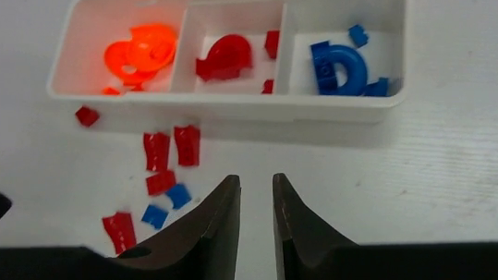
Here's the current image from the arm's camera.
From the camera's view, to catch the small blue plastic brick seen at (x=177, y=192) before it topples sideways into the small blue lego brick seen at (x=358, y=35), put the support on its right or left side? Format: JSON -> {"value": "right"}
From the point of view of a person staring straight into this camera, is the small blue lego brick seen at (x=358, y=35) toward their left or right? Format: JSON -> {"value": "left"}
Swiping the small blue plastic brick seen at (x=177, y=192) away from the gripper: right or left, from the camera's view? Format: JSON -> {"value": "left"}
